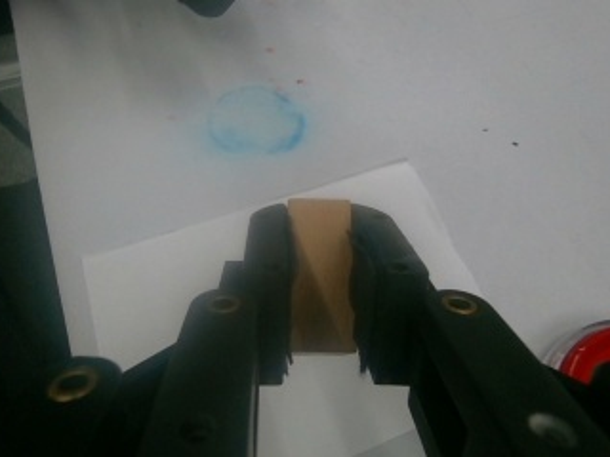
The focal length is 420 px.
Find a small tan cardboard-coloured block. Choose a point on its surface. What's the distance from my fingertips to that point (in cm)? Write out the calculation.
Where the fingertips would meet: at (316, 252), depth ≈ 11.2 cm
Small tan cardboard-coloured block: at (319, 216), depth ≈ 10.1 cm
Forward = object depth - fingertip depth = 10.1 - 11.2 = -1.1 cm
Right of the fingertips ≈ 0.0 cm
Down from the fingertips ≈ -1.0 cm
Straight-line distance = √(forward² + right² + down²) = √((-1.1)² + 0.0² + (-1.0)²) = 1.5 cm
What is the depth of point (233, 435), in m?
0.048
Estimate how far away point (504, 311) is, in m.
0.168
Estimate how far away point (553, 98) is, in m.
0.225
